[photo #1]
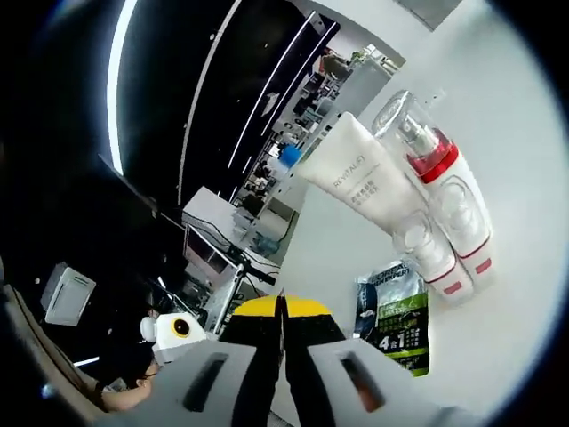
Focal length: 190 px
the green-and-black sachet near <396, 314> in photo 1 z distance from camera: 16.2 centimetres
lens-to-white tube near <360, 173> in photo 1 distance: 11.7 centimetres
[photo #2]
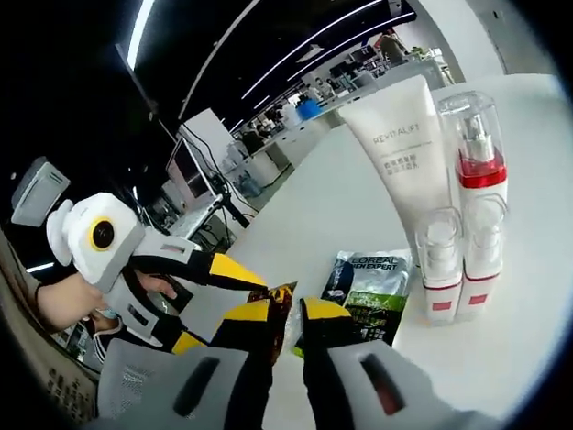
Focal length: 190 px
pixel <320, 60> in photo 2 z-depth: 393.1 centimetres
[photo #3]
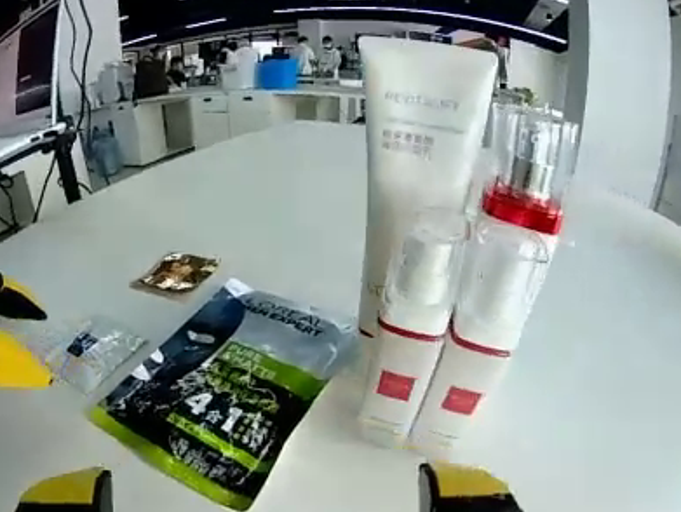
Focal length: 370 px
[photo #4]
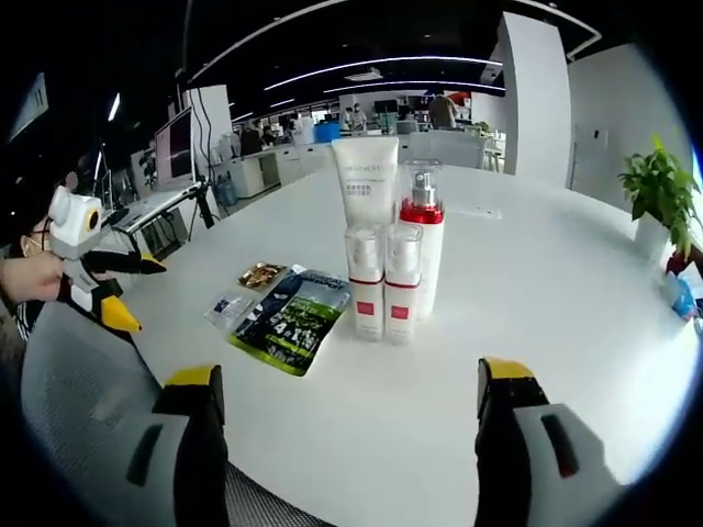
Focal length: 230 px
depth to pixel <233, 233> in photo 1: 418.4 centimetres
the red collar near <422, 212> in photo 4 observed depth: 17.8 centimetres
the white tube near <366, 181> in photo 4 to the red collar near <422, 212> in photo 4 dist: 5.5 centimetres
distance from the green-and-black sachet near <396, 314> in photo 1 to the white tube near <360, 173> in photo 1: 16.9 centimetres
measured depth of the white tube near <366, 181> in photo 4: 19.2 centimetres
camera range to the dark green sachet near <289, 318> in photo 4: 26.2 centimetres
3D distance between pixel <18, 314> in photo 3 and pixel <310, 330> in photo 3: 21.2 centimetres
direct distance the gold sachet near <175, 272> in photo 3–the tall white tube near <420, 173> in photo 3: 24.5 centimetres
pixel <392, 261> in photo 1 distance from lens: 22.6 centimetres
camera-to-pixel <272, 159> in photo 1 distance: 303.4 centimetres
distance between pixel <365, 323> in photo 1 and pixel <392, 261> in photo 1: 9.3 centimetres
